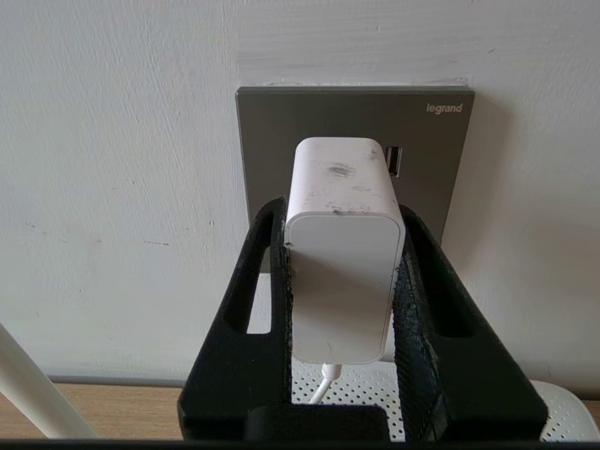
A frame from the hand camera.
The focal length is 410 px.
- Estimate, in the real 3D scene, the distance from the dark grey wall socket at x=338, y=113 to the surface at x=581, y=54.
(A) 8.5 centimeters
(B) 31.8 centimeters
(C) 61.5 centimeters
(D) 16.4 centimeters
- (A)
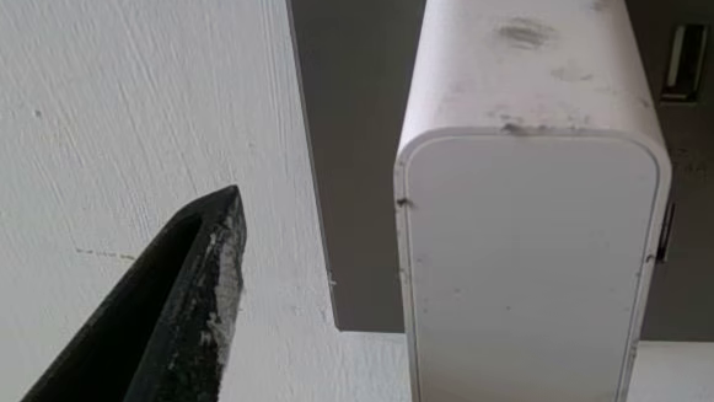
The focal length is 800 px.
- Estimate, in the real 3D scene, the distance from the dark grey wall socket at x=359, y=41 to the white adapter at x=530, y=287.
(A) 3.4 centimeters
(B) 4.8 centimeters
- (B)
